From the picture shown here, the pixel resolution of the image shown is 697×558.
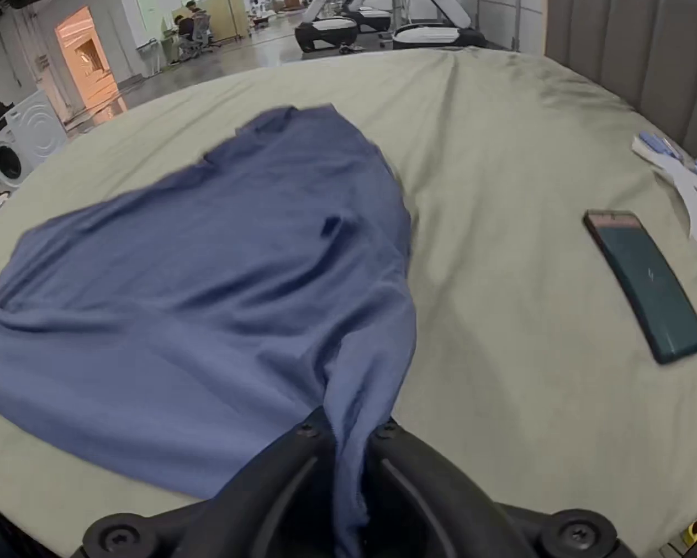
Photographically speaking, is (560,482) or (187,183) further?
(187,183)

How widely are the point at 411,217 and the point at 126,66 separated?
8328 mm

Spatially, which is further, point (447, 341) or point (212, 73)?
point (212, 73)

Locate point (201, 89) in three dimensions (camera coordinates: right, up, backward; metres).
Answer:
(-0.445, 0.574, -0.773)

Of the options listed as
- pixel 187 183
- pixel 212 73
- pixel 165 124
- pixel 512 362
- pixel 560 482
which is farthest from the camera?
pixel 212 73

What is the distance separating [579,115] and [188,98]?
92.8cm

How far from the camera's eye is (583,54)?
484mm

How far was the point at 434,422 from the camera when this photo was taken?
0.156 meters

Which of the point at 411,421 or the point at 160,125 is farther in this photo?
the point at 160,125

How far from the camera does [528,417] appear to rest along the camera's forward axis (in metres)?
0.146

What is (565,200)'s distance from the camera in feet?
0.822

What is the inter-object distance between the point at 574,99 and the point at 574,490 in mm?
627

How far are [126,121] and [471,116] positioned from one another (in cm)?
97.3

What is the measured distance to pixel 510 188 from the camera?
27.0 cm

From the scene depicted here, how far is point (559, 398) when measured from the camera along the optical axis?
0.487 ft

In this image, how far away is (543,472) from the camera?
126mm

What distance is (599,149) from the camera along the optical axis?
0.308 metres

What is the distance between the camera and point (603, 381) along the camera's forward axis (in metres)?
0.148

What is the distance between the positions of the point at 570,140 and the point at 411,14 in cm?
242.7

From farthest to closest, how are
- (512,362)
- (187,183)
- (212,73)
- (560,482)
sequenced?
1. (212,73)
2. (187,183)
3. (512,362)
4. (560,482)

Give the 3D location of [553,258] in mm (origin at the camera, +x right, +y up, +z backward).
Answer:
(159, 16, -211)

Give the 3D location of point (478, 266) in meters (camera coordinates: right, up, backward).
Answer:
(0.095, 0.009, -0.216)

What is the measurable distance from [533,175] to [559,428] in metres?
0.250
